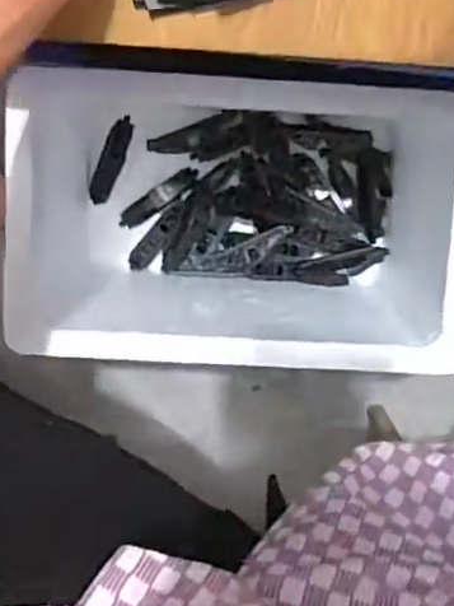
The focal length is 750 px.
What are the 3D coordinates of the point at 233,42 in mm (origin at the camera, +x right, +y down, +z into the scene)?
(3, -126, 352)

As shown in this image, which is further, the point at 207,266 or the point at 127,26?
the point at 207,266

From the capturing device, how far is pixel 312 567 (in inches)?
13.99

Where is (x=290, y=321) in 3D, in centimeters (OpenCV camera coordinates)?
(4.7, 1.2, 56.0)

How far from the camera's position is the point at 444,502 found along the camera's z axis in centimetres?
42.6

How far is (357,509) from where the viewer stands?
0.398 metres

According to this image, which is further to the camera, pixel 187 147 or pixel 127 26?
pixel 187 147

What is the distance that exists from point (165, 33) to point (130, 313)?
24.5 cm

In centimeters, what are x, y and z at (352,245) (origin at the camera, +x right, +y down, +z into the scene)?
(11.1, -5.2, 66.1)

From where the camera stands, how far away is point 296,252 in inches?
25.96

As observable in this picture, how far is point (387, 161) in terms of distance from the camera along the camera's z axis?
2.103 ft

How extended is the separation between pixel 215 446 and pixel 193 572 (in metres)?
0.383

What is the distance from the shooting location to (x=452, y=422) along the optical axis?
74.2cm

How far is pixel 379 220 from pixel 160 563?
386 mm

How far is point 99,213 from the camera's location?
2.172ft

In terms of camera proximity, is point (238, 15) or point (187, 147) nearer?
point (238, 15)

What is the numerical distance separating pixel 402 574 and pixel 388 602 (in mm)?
14

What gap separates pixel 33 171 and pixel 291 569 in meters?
0.281

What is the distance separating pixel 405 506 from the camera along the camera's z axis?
44.3 cm

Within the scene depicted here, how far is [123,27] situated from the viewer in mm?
347

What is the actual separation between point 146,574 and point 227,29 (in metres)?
0.252
